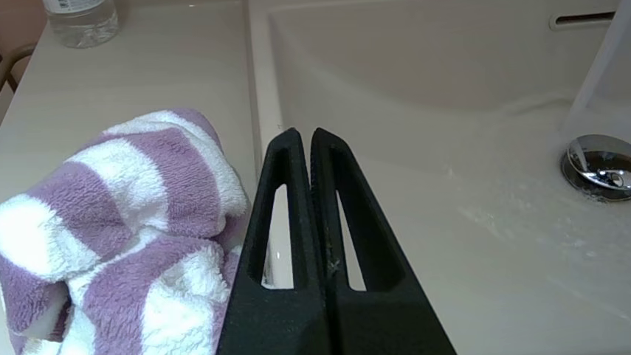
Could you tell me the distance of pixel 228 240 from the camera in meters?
0.25

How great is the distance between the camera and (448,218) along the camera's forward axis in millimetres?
400

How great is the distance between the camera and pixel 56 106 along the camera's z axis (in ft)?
1.41

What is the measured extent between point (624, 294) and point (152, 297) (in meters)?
0.34

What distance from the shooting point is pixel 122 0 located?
1.783 feet

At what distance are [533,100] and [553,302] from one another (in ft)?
0.72

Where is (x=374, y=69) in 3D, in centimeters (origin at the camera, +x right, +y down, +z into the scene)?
(5.6, -10.6, 47.6)

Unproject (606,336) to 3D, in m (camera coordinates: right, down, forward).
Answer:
(0.193, 0.106, 0.343)

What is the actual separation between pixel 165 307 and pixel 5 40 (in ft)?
1.93

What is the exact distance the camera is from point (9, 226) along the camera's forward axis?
0.570 ft

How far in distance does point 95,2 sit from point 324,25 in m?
0.25

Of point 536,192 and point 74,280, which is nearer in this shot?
point 74,280

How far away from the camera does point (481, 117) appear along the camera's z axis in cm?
47.9

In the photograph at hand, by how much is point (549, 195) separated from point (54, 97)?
1.498 ft

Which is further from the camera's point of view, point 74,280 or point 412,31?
point 412,31

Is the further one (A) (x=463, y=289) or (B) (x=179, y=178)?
(A) (x=463, y=289)

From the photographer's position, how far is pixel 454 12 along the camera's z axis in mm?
456

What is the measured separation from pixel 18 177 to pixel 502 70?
1.471 feet

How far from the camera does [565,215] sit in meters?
0.41

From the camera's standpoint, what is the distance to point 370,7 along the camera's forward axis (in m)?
0.45

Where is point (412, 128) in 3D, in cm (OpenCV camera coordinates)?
(9.1, -4.6, 46.7)
